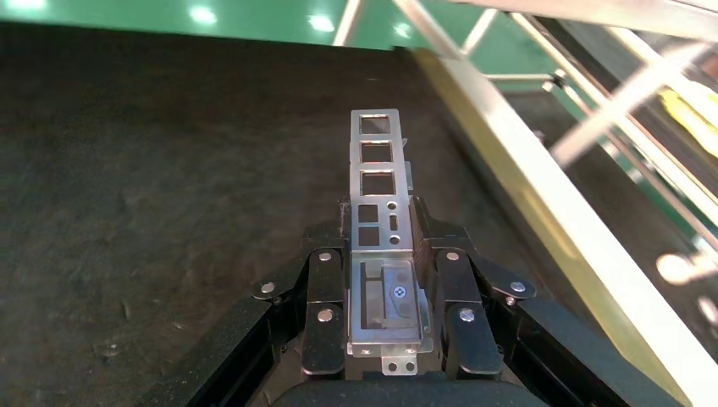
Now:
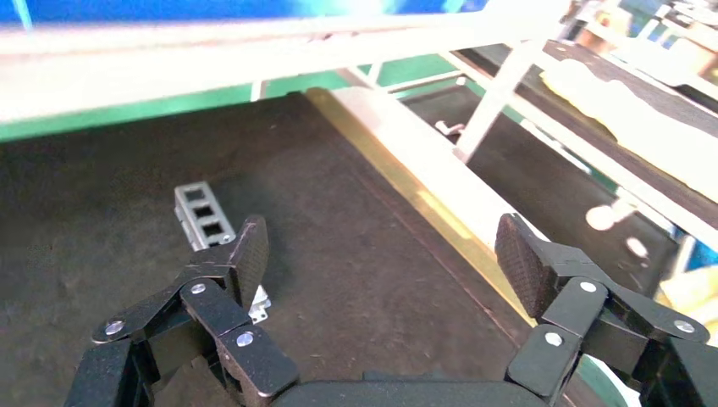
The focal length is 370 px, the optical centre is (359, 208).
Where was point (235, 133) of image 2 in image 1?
[333, 76]
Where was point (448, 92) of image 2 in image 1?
[532, 96]
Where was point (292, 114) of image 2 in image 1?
[395, 70]
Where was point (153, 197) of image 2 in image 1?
[237, 125]
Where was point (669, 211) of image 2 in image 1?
out of view
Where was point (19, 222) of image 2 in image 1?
[86, 117]
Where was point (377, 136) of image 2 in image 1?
[482, 117]
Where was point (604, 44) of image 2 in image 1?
out of view
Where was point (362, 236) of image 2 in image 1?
hidden
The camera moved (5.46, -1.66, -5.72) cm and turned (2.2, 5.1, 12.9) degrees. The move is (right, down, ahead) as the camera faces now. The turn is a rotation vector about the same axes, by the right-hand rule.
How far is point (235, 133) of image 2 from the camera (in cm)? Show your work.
In image 1: (333, 76)
Lens distortion: small
Corrected for the turn = (333, 76) rotated by (-2.2, -5.1, -12.9) degrees = (273, 103)
Parallax in x = 273 - 235 = 38 px
Pixels from centre = 273 - 359 = -86 px
Depth = (focal length * move right - pixels from centre * move ahead) / parallax = (370 * 5.46 - (-86) * (-5.72)) / 38 = (2020.2 - 491.92) / 38 = 1528.28 / 38 = 40.2 cm
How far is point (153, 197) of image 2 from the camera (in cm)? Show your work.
In image 1: (237, 125)
Lens distortion: small
Corrected for the turn = (237, 125) rotated by (-2.2, -5.1, -12.9) degrees = (186, 171)
Parallax in x = 186 - 153 = 33 px
Pixels from centre = 186 - 359 = -173 px
Depth = (focal length * move right - pixels from centre * move ahead) / parallax = (370 * 5.46 - (-173) * (-5.72)) / 33 = (2020.2 - 989.56) / 33 = 1030.64 / 33 = 31.2 cm
